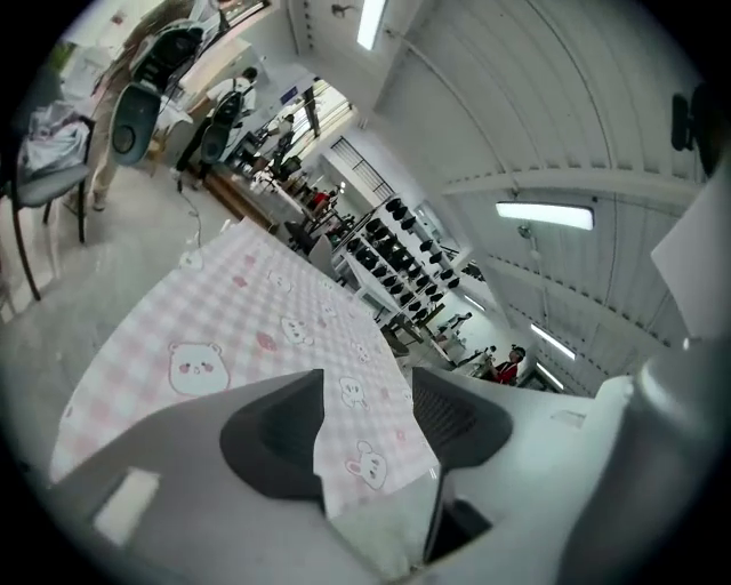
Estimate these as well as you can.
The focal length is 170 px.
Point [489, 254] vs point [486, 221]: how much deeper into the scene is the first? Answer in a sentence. The difference in camera distance, point [489, 254] minus point [486, 221], is 2.1 ft.
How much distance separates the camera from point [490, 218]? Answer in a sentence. Point [490, 218] has a depth from the camera of 7.6 ft.
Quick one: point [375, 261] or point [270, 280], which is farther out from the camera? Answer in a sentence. From the camera's viewpoint, the farther of point [270, 280] and point [375, 261] is point [375, 261].
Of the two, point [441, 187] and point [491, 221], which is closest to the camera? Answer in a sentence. In this photo, of point [441, 187] and point [491, 221], the one closer to the camera is point [491, 221].
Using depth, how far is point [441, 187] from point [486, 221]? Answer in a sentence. The actual distance between point [441, 187] and point [486, 221] is close to 3.3 ft.
